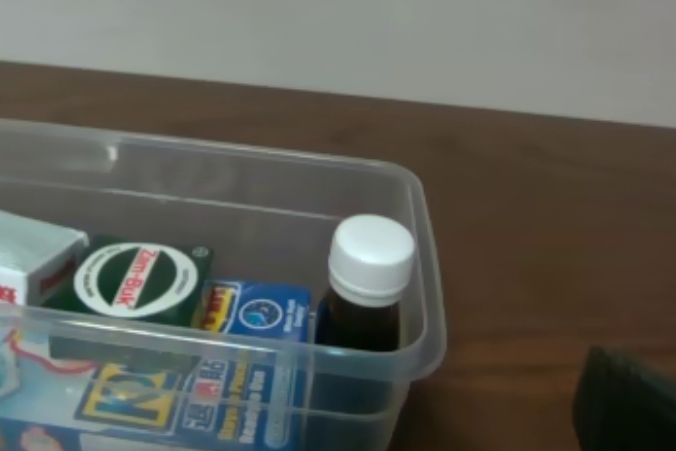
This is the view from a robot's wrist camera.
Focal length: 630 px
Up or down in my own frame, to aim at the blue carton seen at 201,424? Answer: Down
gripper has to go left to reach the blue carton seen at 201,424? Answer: Yes
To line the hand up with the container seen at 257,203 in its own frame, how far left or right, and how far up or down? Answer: 0.2 inches to the left, 3.3 inches down
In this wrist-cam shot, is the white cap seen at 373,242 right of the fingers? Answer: Yes
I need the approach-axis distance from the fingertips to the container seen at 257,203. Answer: Around 8.6 inches
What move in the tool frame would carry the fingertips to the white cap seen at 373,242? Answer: 1.6 inches to the right, 1.9 inches down, 4.9 inches forward
